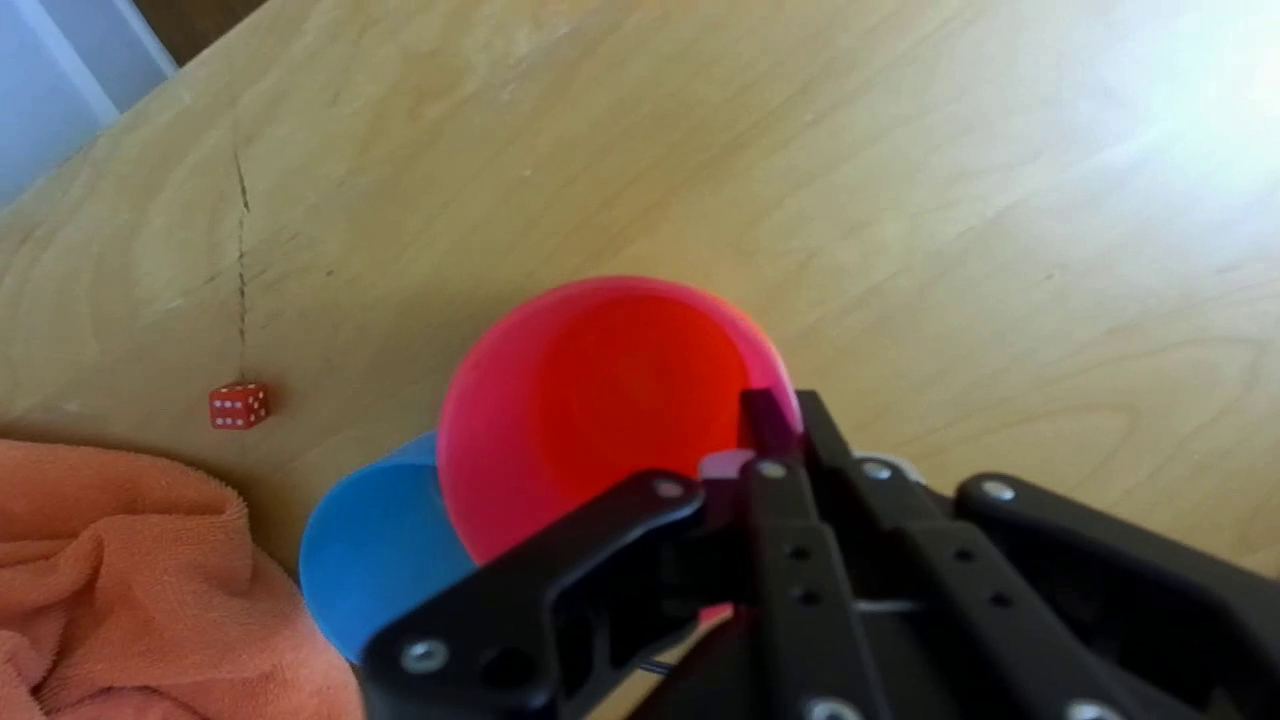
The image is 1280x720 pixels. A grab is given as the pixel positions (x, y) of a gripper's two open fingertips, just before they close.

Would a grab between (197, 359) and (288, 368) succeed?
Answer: No

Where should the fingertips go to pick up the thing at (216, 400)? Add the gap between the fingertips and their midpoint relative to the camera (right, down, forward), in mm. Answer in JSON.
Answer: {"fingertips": [[201, 398], [291, 402]], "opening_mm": 37, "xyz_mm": [-162, 15, 298]}

